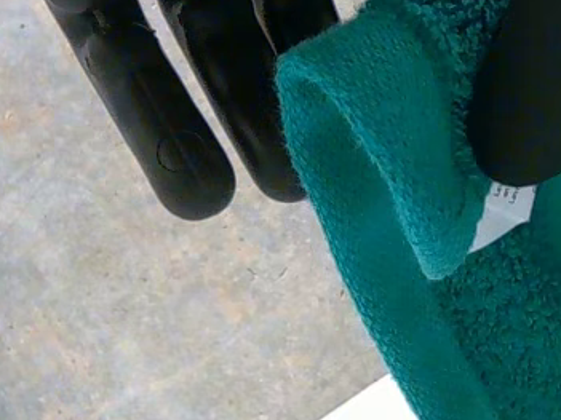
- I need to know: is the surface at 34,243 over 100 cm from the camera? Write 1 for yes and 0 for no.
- 0
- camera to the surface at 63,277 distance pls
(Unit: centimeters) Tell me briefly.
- 63.5 cm, roughly.
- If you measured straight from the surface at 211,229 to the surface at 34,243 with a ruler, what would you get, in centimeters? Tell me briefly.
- Best guess: 16.6 cm.
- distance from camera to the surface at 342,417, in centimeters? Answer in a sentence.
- The surface at 342,417 sits about 62.1 cm away.
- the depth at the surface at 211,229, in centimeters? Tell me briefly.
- Maybe 64.4 cm.
